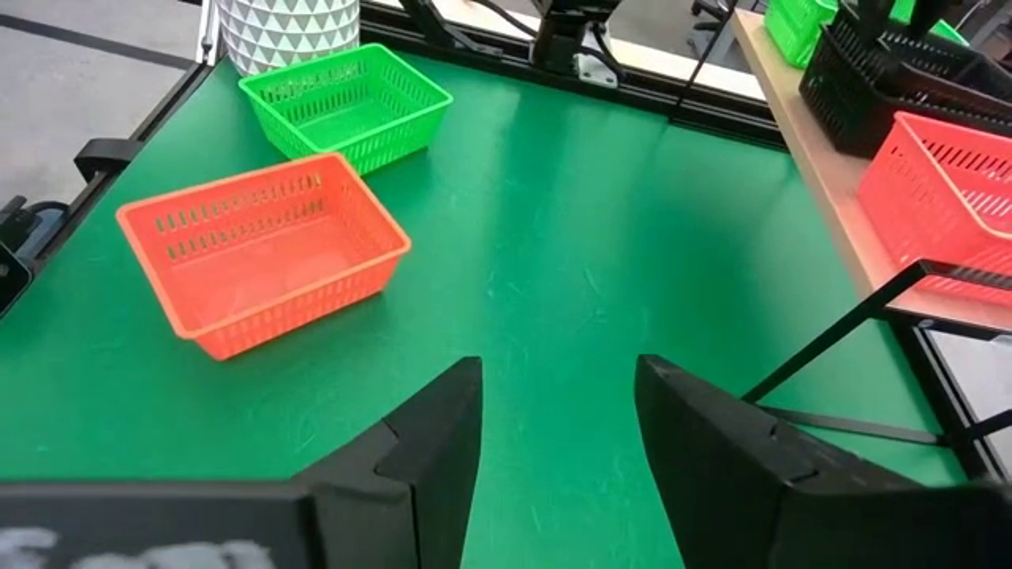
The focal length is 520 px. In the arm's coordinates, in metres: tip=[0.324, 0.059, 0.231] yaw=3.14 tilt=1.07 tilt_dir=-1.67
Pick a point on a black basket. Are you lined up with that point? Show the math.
Black basket: pixel (928, 78)
Spot straight below the gripper: below the image
Gap right in the image ≈ 0.265 m
Gap up in the image ≈ 0.257 m
Image right, in the arm's axes = (cos(yaw), sin(yaw)) = (cos(3.14), sin(3.14)) = (-1.000, 0.002)
Image up, in the arm's axes = (-sin(yaw), cos(yaw)) = (-0.002, -1.000)
Move = gap right · image right + gap up · image up = 0.265 · (-1.000, 0.002) + 0.257 · (-0.002, -1.000) = (-0.266, -0.256) m
Goal = tip + move = (0.324, 0.059) + (-0.266, -0.256) = (0.058, -0.197) m
Length of the move = √((-0.266)² + (-0.256)²) = 0.369 m
Lined up (within 0.02 m)? 0.369 ≥ 0.02, so no
